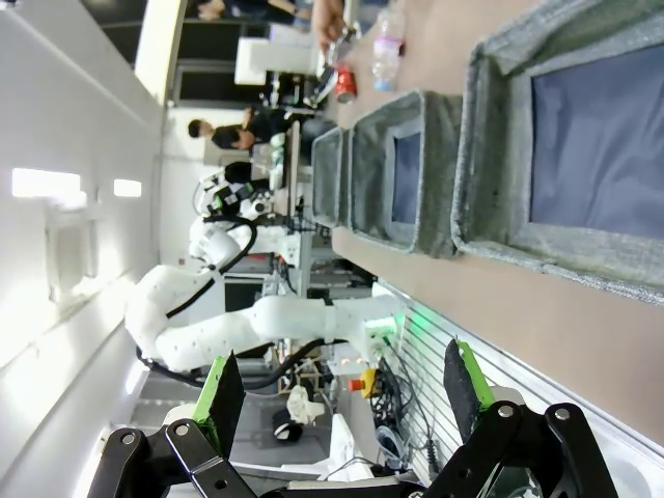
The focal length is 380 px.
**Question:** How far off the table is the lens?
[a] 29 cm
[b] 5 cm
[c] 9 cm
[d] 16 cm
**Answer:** [a] 29 cm

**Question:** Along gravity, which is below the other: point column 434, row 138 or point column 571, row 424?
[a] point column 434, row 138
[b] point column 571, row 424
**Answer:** [a] point column 434, row 138

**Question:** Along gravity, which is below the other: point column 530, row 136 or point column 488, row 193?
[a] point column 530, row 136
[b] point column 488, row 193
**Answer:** [a] point column 530, row 136

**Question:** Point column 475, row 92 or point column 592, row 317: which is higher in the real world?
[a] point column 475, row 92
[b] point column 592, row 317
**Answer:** [a] point column 475, row 92

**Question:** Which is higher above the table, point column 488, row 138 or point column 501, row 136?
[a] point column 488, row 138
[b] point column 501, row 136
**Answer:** [a] point column 488, row 138

